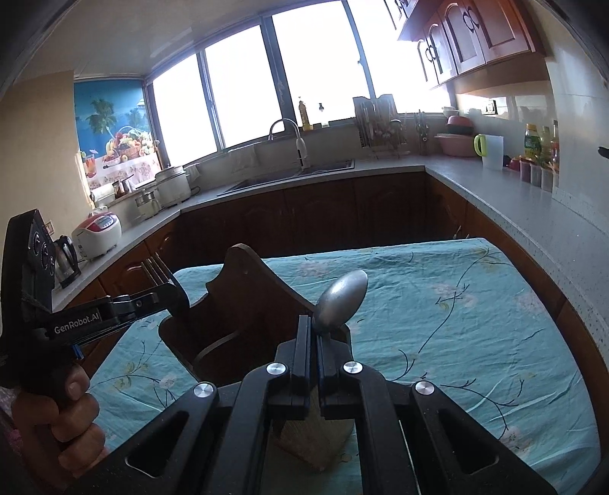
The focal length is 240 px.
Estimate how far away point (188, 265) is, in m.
1.364
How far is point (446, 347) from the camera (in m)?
0.233
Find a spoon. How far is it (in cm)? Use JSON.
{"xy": [343, 301], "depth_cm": 10.3}
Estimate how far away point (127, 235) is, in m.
1.112
